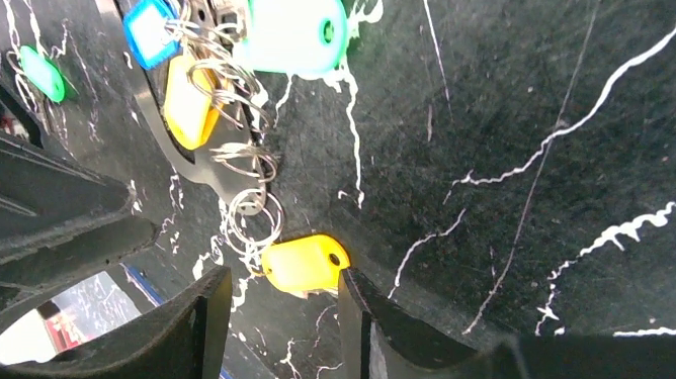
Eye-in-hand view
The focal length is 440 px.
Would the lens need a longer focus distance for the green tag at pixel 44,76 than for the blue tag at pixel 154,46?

Yes.

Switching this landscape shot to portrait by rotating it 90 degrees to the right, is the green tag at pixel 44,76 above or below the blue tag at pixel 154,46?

Above.

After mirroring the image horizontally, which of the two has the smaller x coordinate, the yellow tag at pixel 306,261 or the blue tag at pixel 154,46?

The yellow tag.

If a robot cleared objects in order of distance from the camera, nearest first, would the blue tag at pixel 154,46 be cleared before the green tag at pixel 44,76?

Yes.

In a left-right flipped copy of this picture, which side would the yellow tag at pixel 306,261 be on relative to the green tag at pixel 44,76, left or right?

Left.

